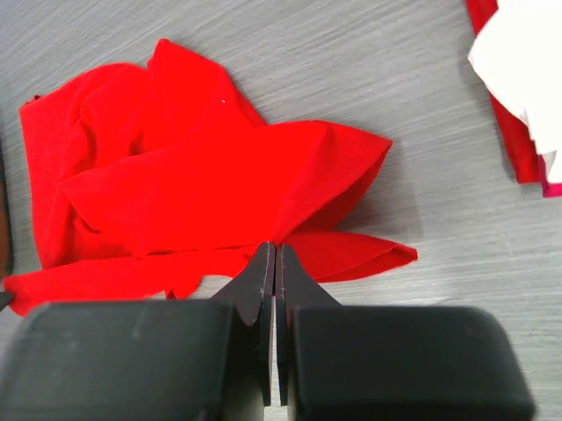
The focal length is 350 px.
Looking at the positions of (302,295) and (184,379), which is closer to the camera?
(184,379)

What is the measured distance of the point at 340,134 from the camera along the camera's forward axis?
29.5 cm

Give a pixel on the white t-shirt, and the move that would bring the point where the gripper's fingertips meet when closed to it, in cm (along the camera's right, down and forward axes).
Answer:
(527, 70), offset (15.0, -10.2, 5.5)

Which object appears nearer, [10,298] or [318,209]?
[318,209]

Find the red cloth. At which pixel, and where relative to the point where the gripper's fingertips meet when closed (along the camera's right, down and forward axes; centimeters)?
[201,183], offset (-8.2, -4.6, 21.2)

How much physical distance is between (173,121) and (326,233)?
225mm

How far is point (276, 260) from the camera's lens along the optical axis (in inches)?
4.76

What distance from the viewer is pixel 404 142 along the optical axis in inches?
11.31

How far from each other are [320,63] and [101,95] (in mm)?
283

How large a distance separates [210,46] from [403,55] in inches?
8.01

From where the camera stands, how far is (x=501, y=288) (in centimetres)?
26.2

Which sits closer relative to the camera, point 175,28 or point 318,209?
point 318,209

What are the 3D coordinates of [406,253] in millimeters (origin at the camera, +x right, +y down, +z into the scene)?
(96, 33, 265)

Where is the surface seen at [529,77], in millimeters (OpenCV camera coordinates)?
(148, -79, 204)

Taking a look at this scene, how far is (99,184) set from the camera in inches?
16.36

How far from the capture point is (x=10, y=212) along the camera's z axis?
1.853 ft

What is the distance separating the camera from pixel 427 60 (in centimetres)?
27.6

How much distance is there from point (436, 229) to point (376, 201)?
0.178 ft

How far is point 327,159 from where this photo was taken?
11.20 inches
